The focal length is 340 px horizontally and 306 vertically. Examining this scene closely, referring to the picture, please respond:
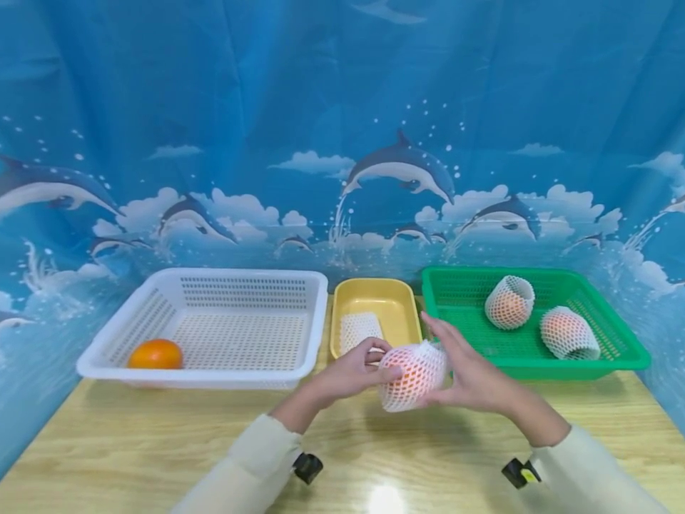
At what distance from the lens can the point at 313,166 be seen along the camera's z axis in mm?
553

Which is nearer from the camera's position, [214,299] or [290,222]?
[290,222]

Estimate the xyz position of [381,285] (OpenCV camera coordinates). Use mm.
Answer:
(85, 68, 728)

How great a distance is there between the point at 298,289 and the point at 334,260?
10.3 cm

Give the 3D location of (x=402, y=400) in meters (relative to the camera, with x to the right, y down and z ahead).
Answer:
(0.079, 0.209, 0.439)

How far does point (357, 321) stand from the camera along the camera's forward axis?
695 millimetres

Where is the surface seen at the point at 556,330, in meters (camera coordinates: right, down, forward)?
(0.405, 0.154, 0.610)

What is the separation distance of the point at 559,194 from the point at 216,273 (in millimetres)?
681

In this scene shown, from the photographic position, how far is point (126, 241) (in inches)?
26.45

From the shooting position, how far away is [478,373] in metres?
0.393

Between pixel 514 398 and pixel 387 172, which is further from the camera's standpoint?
pixel 387 172

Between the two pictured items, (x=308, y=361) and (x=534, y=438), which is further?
(x=308, y=361)

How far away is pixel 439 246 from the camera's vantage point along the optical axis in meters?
0.679

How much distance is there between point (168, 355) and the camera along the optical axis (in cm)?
60.5

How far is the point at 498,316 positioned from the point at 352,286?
31.2 cm

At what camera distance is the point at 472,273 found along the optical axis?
2.487 ft

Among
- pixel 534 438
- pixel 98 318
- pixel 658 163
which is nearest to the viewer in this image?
pixel 534 438

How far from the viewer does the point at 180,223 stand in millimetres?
675

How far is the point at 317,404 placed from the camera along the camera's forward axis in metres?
0.416

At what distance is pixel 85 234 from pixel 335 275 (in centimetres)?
46.2

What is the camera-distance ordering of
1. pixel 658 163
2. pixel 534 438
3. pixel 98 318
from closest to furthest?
1. pixel 534 438
2. pixel 658 163
3. pixel 98 318

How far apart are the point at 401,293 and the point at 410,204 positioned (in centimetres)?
22.9

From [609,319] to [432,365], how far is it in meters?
0.419
